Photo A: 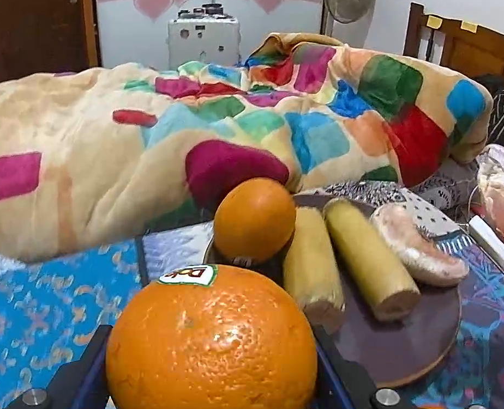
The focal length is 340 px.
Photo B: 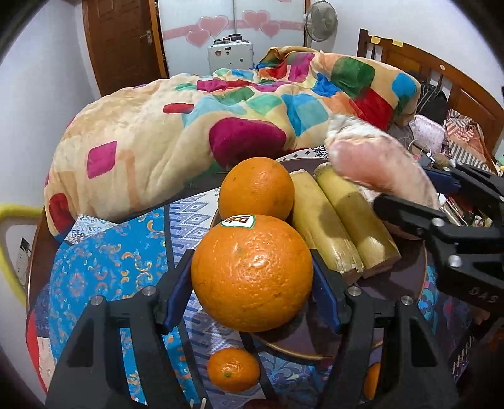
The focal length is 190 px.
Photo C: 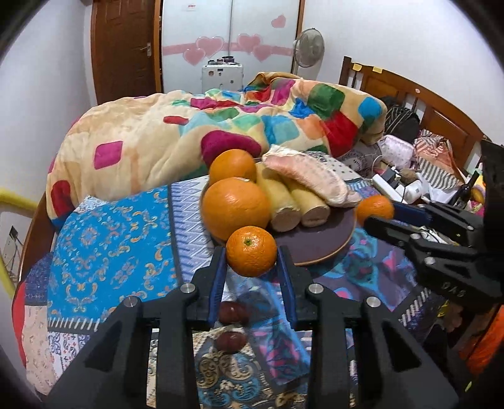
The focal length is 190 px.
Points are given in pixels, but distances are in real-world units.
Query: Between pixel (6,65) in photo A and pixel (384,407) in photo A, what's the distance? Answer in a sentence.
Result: Measured in 3D, the distance from pixel (6,65) in photo A to pixel (384,407) in photo A is 9 ft.
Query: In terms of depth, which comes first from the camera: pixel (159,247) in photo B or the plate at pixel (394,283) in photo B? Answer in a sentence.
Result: Checking pixel (159,247) in photo B against the plate at pixel (394,283) in photo B, the one with less depth is the plate at pixel (394,283) in photo B.
